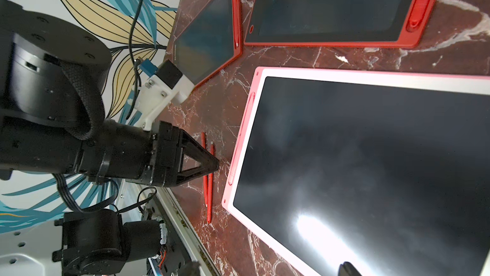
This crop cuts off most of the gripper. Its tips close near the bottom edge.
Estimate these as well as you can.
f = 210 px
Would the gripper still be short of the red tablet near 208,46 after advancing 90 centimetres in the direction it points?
no
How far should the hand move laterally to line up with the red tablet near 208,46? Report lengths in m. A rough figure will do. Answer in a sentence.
The lateral shift required before the jaws line up with the red tablet near 208,46 is 0.11 metres to the left.
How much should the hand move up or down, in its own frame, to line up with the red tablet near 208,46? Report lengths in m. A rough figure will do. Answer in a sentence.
In the gripper frame, the vertical correction needed to align with the red tablet near 208,46 is 0.07 metres up.
